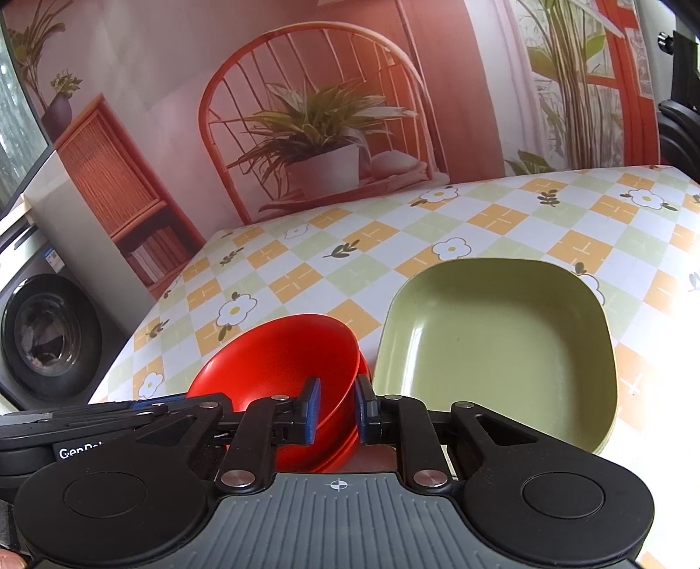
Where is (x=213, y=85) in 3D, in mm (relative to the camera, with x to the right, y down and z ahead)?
(-212, -384, 447)

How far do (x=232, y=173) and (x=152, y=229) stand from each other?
0.828 ft

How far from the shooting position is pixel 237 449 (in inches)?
2.63

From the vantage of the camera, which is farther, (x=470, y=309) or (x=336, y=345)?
(x=470, y=309)

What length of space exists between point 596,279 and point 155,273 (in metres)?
0.857

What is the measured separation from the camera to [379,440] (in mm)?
97

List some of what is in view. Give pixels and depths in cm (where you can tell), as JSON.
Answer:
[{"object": "washing machine", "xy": [48, 337]}, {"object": "red bowl", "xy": [280, 359], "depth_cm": 21.3}, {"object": "green square plate", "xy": [498, 346], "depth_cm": 20.3}]

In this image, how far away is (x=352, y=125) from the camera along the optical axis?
0.518 metres

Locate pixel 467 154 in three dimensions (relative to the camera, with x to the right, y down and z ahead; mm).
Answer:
(246, -278, 523)

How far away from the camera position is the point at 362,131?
0.525 meters

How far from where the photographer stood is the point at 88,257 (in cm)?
107.0

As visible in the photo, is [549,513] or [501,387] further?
[501,387]

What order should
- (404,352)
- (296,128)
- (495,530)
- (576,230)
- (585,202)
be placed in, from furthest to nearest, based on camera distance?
1. (296,128)
2. (585,202)
3. (576,230)
4. (404,352)
5. (495,530)

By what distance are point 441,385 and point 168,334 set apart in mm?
371

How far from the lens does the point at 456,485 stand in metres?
0.055

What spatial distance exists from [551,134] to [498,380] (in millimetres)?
539

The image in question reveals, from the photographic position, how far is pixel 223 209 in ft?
2.140

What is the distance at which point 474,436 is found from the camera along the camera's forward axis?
7.0 cm
